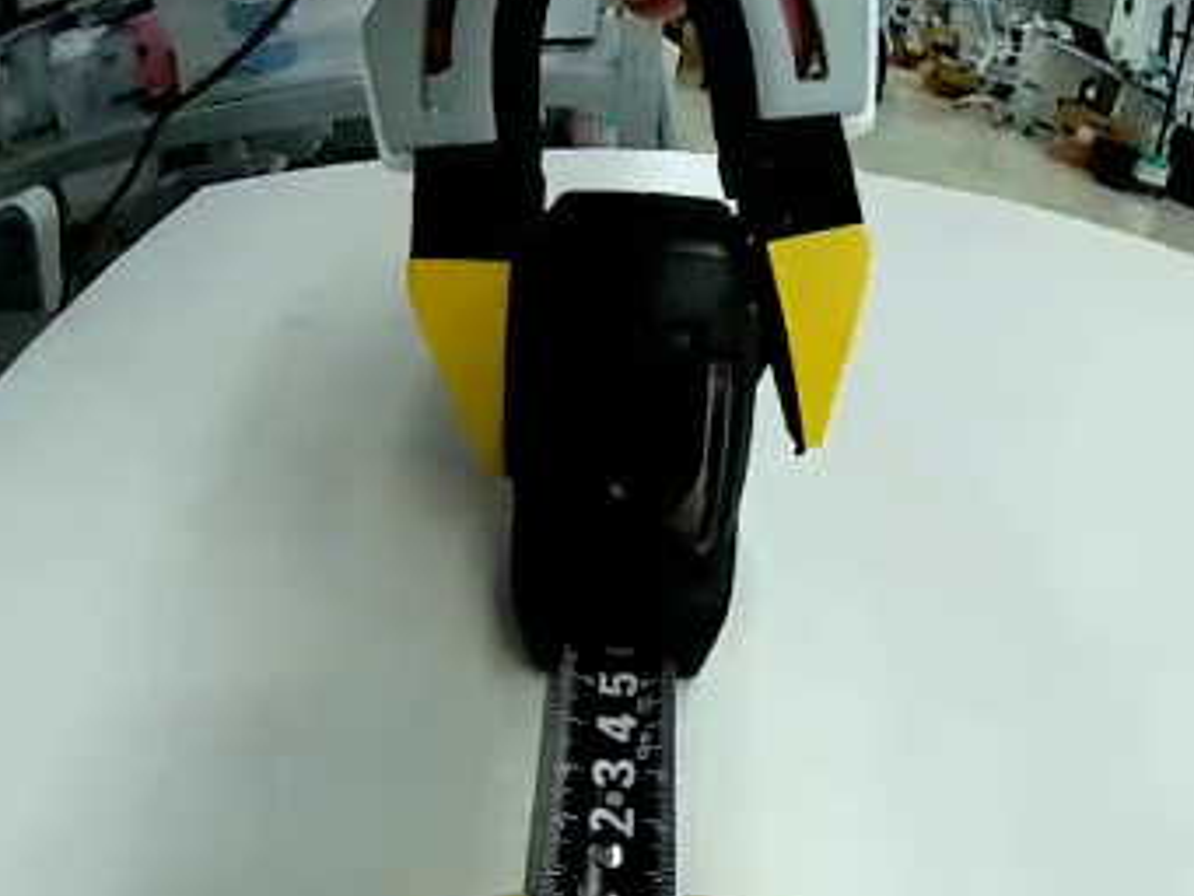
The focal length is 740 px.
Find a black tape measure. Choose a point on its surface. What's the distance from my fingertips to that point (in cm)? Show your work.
Where the fingertips would meet: pixel (645, 890), depth ≈ 12.5 cm
Black tape measure: pixel (600, 862), depth ≈ 12.1 cm
Ahead = object depth − fingertip depth = 12.1 − 12.5 = -0.4 cm
Right of the fingertips ≈ -0.8 cm
Down from the fingertips ≈ -0.8 cm
Straight-line distance = √(ahead² + right² + down²) = √((-0.4)² + (-0.8)² + (-0.8)²) = 1.2 cm
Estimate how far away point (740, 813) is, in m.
0.14
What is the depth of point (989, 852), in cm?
13.1
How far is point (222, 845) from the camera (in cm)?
12.7
